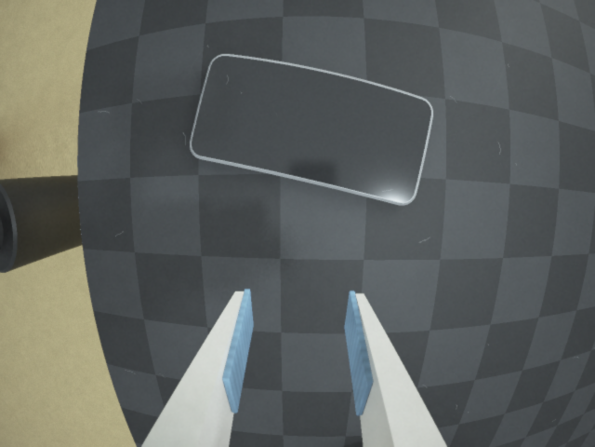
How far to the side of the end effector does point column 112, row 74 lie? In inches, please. 5.6 in to the left, roughly.
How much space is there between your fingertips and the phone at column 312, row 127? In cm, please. Around 12.3 cm, I'd say.
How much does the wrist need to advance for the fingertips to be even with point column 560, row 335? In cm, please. Something like 7.4 cm.
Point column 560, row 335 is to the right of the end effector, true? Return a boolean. true
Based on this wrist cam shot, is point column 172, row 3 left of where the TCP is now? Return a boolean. true
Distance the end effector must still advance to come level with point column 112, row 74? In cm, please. Approx. 14.5 cm.
